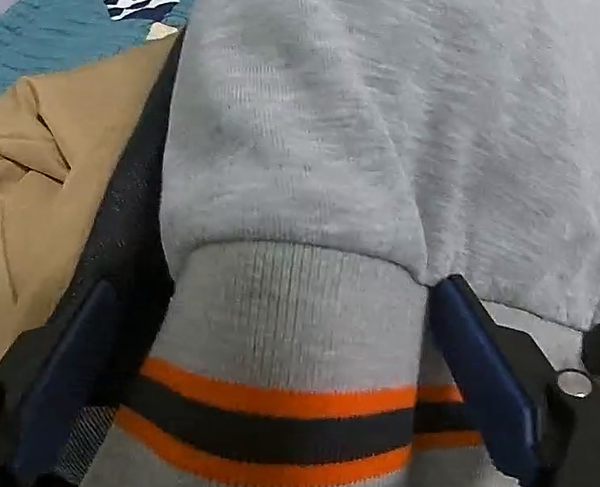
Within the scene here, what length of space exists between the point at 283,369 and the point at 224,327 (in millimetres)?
11

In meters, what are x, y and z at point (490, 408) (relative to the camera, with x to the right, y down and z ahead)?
(0.034, 0.030, 0.081)

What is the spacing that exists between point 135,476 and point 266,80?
7.4 centimetres

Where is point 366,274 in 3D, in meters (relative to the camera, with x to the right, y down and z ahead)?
(0.011, 0.005, 0.082)

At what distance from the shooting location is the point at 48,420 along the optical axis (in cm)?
7.2

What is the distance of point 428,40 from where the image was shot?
0.096 metres

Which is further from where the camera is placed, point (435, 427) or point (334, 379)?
point (435, 427)

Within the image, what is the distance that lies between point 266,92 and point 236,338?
0.044 metres

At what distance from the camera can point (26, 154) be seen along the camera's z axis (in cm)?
18.8

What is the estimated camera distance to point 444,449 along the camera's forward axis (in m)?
0.096

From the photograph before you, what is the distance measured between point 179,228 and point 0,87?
31.3cm

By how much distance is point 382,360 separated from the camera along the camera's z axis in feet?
0.261

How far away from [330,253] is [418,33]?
0.051m

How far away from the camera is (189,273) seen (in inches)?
3.29

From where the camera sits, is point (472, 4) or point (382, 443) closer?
point (382, 443)

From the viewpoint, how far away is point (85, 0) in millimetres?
368

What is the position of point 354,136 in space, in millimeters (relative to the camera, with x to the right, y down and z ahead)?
(10, -19, 87)

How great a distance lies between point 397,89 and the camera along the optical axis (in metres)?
0.095

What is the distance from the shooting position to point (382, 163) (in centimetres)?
8.8

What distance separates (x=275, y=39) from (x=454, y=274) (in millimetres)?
61

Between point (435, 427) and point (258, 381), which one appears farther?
point (435, 427)
